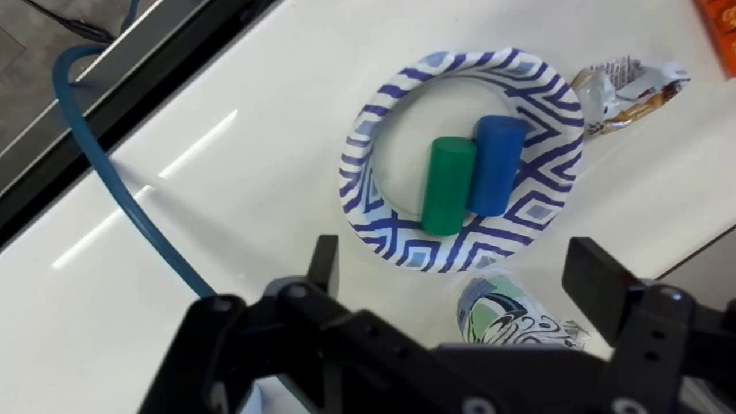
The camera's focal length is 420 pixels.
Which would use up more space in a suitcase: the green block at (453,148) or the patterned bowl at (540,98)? The patterned bowl
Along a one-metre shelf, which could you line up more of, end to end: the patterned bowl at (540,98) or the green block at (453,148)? The green block
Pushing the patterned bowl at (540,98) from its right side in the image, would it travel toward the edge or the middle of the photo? The middle
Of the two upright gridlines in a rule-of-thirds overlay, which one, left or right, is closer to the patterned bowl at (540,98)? Right
